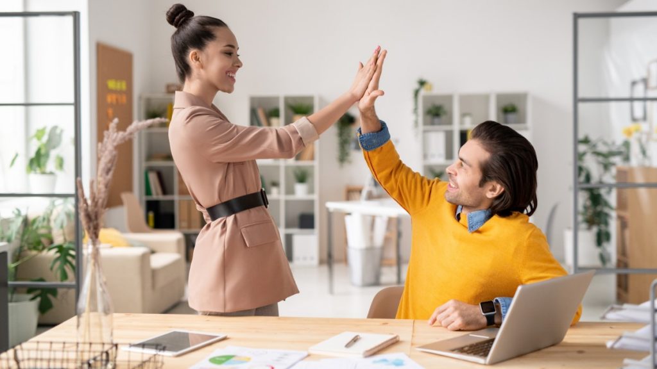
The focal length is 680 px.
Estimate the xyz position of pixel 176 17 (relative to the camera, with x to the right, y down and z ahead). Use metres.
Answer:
(-0.45, -0.50, 2.03)

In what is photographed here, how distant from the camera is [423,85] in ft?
24.1

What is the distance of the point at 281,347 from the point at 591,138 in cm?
407

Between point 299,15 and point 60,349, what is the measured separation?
21.5ft

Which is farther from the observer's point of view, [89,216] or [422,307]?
[422,307]

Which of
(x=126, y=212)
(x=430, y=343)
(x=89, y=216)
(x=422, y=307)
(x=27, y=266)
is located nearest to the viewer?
(x=89, y=216)

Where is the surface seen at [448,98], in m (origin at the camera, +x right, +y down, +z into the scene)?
(1.32, -0.95, 7.53)

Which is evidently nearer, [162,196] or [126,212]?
[126,212]

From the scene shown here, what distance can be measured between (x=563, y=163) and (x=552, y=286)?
6480 mm

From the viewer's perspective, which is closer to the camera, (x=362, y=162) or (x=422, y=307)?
(x=422, y=307)

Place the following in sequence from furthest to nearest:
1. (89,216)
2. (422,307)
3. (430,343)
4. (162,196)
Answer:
1. (162,196)
2. (422,307)
3. (430,343)
4. (89,216)

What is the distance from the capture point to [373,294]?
5.75 meters

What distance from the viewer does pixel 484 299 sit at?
1780mm

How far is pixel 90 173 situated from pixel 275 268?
421cm

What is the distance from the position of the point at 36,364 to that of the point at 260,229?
31.6 inches

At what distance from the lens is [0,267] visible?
3197mm

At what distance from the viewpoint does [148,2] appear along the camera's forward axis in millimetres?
7629

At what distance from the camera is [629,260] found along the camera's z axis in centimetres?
485

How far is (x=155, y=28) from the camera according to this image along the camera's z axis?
25.3ft

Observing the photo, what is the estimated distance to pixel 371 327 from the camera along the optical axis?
167cm

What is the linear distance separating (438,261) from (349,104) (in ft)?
1.68

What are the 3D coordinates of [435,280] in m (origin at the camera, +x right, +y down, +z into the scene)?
(0.29, 0.26, 1.88)

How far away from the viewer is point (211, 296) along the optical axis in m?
1.95
